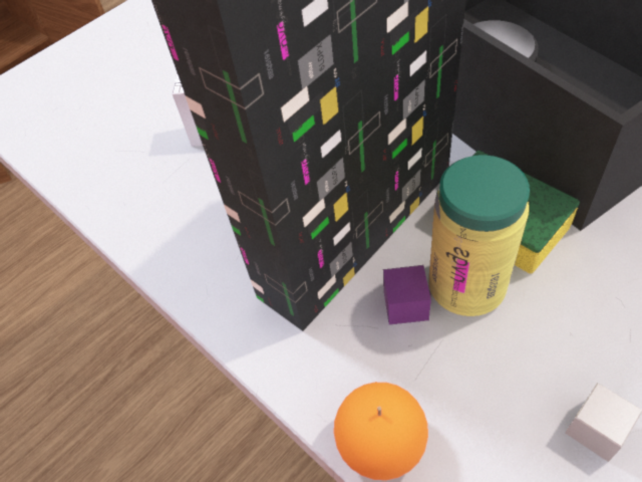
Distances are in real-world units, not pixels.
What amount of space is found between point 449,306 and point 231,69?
0.27 meters

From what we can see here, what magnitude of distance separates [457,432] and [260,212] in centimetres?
20.7

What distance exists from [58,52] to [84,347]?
91.9cm

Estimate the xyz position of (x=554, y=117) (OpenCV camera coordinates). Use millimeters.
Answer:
(179, -94, 468)

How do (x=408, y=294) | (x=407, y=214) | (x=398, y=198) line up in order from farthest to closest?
(x=407, y=214) > (x=398, y=198) > (x=408, y=294)

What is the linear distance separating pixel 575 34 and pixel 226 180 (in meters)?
0.47

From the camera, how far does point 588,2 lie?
2.027 ft

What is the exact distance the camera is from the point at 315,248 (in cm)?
42.9

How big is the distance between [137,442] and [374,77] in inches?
46.17

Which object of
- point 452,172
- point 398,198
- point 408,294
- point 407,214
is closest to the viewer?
point 452,172

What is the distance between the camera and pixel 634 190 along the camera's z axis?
1.739ft

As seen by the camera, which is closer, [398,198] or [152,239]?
[398,198]

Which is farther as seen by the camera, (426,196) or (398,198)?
(426,196)

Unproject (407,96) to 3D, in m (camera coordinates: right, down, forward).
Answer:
(0.061, -0.101, 0.425)

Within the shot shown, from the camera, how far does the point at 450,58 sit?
17.69 inches

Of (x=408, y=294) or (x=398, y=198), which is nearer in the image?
(x=408, y=294)

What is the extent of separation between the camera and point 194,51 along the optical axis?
293 mm

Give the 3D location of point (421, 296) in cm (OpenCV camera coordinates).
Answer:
(7.5, 4.2, 45.4)

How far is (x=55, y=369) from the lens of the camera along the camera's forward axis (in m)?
1.45

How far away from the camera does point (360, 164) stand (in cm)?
42.0

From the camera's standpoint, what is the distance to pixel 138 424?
1350mm

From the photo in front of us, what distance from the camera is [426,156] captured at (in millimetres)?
504

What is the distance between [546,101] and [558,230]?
0.329 ft
